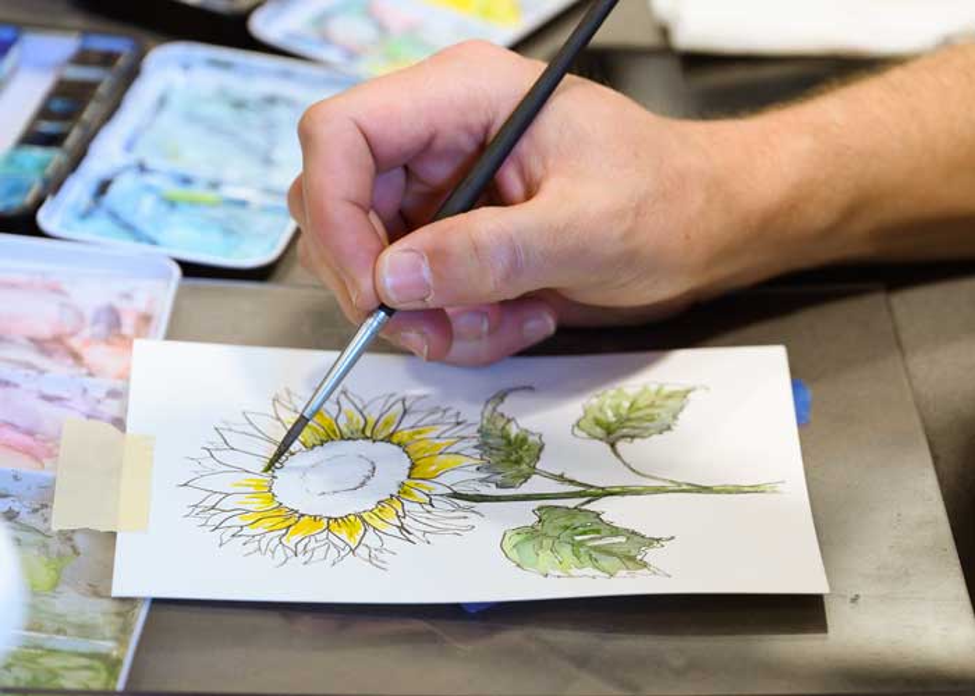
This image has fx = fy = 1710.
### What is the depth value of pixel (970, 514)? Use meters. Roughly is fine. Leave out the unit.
0.49

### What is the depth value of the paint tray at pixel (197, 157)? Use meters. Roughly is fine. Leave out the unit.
0.60

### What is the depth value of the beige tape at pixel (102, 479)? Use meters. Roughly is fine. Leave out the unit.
0.47

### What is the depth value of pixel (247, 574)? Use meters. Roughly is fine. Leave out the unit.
0.45

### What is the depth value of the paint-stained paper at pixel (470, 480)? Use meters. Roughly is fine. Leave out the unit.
0.48

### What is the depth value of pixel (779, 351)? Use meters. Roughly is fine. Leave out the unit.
0.52

